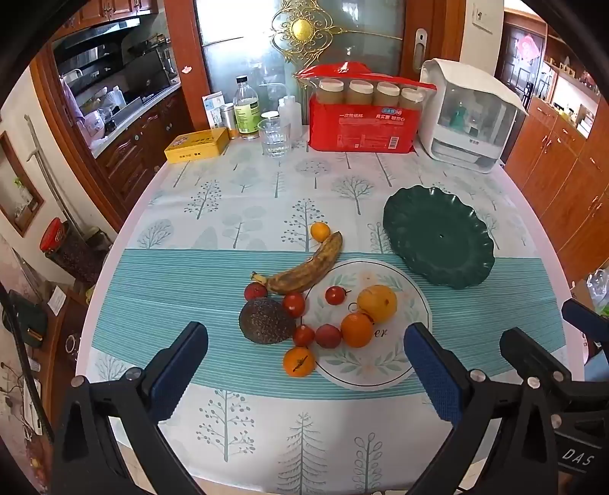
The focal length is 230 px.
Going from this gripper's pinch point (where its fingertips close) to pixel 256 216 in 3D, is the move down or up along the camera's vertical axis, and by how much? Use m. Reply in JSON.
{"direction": "up", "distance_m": 0.114}

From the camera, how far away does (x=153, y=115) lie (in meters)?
1.242

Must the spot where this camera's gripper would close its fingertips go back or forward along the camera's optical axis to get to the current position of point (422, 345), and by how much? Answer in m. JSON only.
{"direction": "back", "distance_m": 0.042}

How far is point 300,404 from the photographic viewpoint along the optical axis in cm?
25.8

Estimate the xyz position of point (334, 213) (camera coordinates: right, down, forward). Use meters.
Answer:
(0.059, -0.086, 0.436)

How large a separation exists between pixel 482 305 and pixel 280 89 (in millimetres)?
760

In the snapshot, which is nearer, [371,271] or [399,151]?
[371,271]

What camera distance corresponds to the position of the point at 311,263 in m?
0.334

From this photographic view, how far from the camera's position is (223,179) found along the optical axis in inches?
20.18

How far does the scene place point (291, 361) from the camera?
0.859 ft

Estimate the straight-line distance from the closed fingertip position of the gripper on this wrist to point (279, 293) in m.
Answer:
0.200

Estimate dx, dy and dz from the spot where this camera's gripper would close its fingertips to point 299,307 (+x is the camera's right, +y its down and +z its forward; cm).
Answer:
(-0.5, 3.2, 18.1)

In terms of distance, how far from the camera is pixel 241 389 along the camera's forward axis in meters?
0.269

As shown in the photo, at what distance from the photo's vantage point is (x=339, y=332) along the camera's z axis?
0.287 m

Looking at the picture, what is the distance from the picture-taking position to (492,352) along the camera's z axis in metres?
0.265

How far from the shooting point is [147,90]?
1.216 metres

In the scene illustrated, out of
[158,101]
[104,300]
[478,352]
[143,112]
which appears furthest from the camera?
[158,101]

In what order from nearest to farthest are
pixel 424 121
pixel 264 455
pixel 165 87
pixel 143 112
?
pixel 264 455 < pixel 424 121 < pixel 143 112 < pixel 165 87

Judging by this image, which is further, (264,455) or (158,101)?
(158,101)

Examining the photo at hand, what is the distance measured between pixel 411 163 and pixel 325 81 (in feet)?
1.001

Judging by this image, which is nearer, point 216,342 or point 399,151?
point 216,342

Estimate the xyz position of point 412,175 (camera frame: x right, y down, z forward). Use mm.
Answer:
(266, -202, 505)

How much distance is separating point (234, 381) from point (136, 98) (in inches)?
74.81

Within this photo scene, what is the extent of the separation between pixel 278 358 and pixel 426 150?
640 mm

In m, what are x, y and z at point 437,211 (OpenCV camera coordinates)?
(0.278, -0.098, 0.422)

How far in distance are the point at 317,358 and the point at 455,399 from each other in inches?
9.86

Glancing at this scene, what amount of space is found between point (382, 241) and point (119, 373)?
0.516 metres
